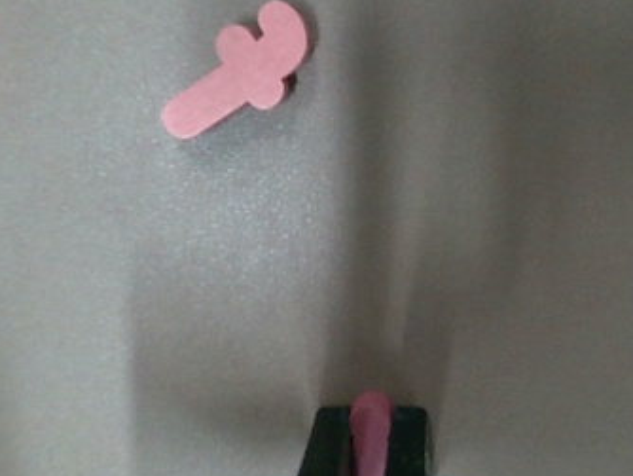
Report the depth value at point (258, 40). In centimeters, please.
The camera is 14.2 centimeters from point (258, 40).
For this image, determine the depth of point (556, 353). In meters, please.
About 0.154 meters.
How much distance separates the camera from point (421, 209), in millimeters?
151 millimeters from the camera.
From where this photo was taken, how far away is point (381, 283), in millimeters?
155 millimeters.
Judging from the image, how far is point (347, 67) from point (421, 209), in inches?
Roughly 1.3 inches.
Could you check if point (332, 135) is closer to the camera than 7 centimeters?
no
